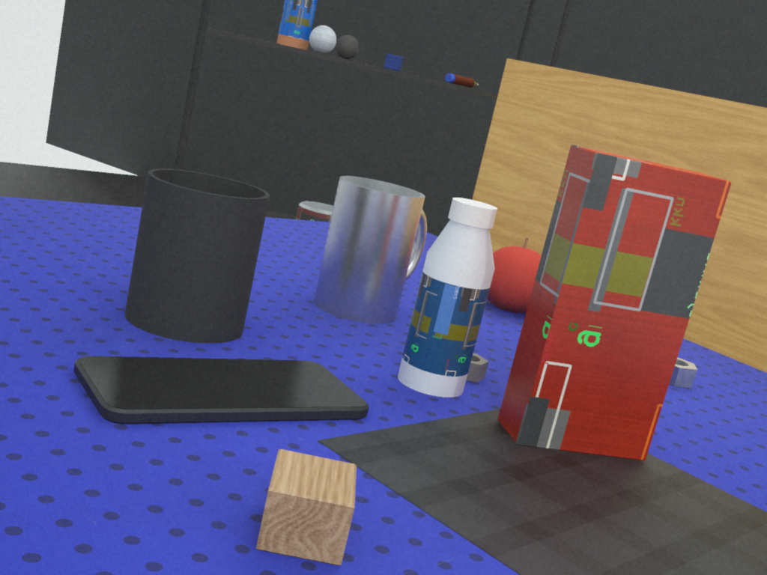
1. Please report the distance between the lens and the bottle at (450,302). (in inches) Roughly is fine. Format: JSON
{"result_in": 24}
2. For the box at (610,304) and point (281,236), whose distance to the camera is larger? Format: JSON
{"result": "point (281,236)"}
3. Distance to point (208,380) exceeds distance to point (326,507) by how much (inches)? Roughly is fine. Format: JSON
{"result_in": 6}
4. Which sits closer to the camera, point (472,327) or point (561,0), in this frame? Format: JSON
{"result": "point (472,327)"}
5. the depth at the mug at (195,256) (inches)? Roughly is fine. Format: JSON
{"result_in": 24}
6. Along the viewing direction, how far away is point (662,256) (inches)? Roughly is fine. Format: JSON
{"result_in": 22}
7. Looking at this photo, what's the depth of point (580,224) (inches)? Roughly is fine. Format: JSON
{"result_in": 21}
8. how far apart the bottle at (450,302) and the mug at (195,256)
(in inches) Roughly is fine. Format: JSON
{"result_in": 7}
